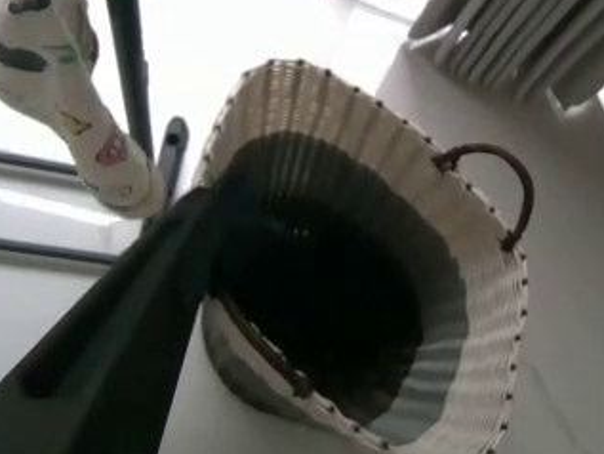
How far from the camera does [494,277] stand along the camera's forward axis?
787mm

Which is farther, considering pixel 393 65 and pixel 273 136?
pixel 393 65

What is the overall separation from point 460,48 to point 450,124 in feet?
0.525

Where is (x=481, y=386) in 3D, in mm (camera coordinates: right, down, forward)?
(227, 202, 760)

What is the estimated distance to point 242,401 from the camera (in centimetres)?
106.5

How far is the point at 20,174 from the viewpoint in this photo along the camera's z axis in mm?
1102

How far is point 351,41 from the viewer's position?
129.2 cm

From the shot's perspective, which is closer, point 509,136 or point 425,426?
point 425,426

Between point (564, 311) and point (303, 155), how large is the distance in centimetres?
67.3

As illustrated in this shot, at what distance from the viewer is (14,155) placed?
1.091 m

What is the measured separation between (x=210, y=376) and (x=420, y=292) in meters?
0.380

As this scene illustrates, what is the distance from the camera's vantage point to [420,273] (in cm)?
96.8

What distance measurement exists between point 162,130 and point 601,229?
93.0 cm

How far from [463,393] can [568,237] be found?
625 millimetres

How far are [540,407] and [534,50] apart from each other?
721mm

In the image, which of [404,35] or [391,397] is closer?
[391,397]

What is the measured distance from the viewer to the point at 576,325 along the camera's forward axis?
3.967ft

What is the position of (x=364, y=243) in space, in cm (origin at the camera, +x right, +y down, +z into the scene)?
(10.8, 2.6, 103.8)

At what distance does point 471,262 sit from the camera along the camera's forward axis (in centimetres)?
83.5

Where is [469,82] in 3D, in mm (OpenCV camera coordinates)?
(370, -318, 1320)

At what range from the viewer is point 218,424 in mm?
1051
